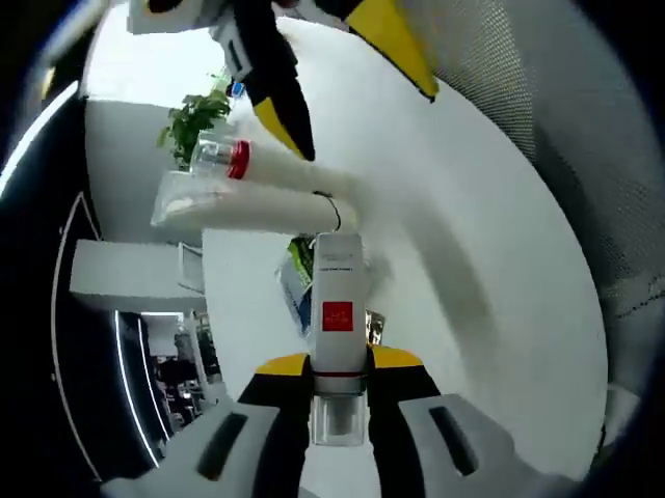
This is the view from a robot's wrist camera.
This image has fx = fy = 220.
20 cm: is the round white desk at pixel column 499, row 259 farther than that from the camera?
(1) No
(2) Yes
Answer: 1
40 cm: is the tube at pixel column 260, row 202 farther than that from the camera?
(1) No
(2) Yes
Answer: 1
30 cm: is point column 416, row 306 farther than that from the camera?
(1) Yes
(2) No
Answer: 2
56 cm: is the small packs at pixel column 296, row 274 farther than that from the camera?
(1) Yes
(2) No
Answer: 2
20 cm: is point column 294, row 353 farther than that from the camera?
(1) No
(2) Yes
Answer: 2
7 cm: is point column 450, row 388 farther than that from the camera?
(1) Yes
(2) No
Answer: 1
